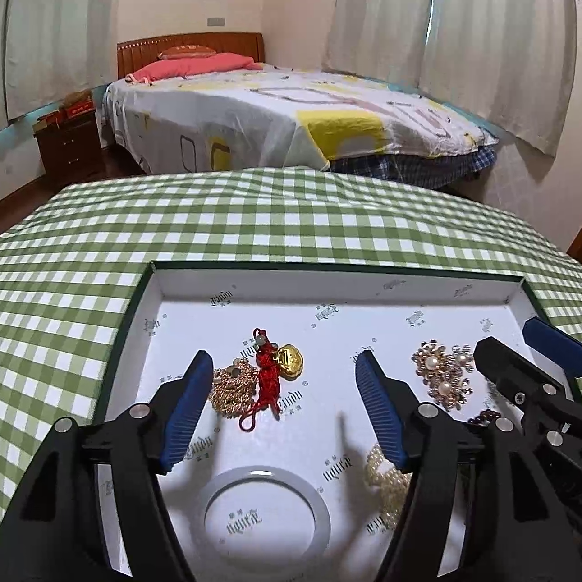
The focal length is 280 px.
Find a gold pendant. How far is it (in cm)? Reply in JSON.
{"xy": [288, 361], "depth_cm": 16.4}
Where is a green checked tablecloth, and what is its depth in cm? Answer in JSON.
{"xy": [240, 222], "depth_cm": 26.7}
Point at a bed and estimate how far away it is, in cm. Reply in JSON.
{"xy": [285, 109], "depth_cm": 39.6}
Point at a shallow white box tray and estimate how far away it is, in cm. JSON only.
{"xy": [330, 276], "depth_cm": 18.8}
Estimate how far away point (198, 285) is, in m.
0.190
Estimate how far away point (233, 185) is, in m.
0.324
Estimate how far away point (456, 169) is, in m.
0.880
